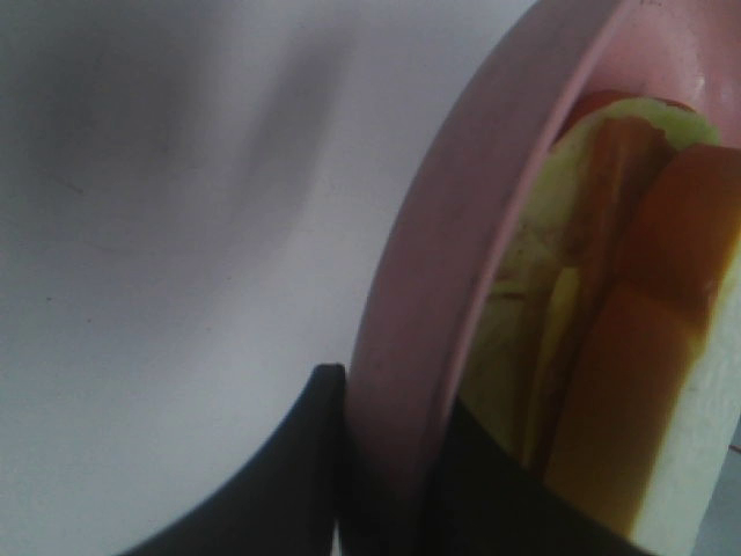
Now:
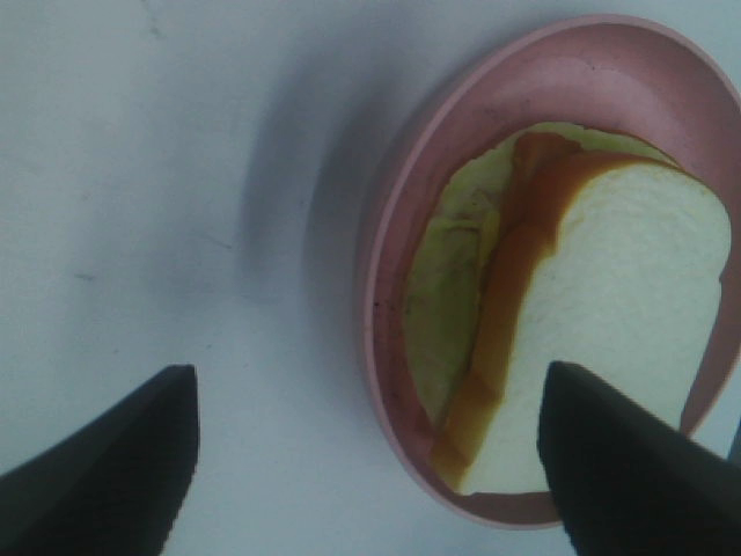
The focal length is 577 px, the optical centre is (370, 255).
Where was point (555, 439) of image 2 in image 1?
on the gripper
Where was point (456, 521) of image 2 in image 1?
hidden
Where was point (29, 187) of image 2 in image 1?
out of view
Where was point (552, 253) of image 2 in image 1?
moved
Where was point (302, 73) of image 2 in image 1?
[175, 18]
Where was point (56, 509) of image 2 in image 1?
on the gripper
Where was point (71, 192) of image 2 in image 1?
out of view
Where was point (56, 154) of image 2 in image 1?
out of view
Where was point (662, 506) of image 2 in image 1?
on the gripper
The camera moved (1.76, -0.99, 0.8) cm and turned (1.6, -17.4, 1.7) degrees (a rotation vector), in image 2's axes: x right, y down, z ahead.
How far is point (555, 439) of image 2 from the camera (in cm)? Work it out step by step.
Same point in image 1: it moves with the camera, so can't triangulate
Depth by eye ≈ 11.4 cm
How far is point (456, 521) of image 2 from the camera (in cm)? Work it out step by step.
Same point in image 1: hidden, so can't triangulate
Depth by eye ≈ 27.3 cm
